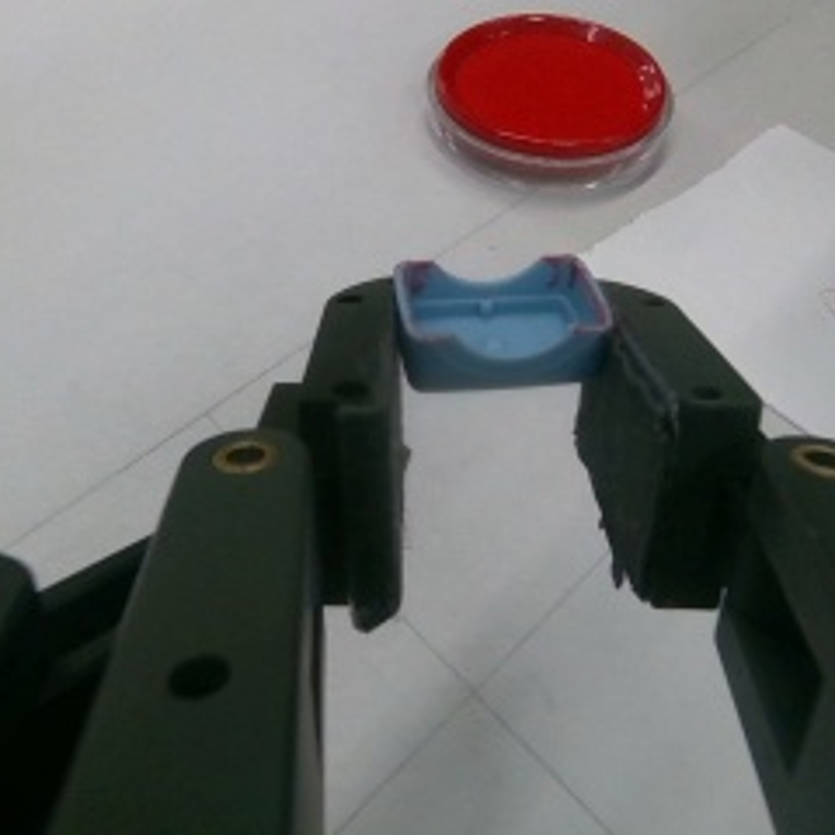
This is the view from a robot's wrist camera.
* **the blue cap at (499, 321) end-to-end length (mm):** 23
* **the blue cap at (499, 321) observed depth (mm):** 86
